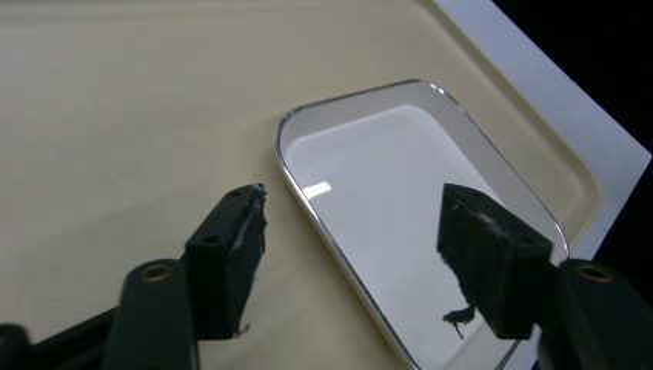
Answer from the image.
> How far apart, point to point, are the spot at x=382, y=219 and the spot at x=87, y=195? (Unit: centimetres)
13.6 cm
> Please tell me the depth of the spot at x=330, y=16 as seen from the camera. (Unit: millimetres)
263 mm
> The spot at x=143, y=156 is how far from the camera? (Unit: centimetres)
14.5 cm
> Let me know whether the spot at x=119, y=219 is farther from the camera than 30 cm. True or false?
false
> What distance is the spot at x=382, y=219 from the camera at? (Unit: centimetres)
18.4 cm
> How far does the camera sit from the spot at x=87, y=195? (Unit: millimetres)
128 mm
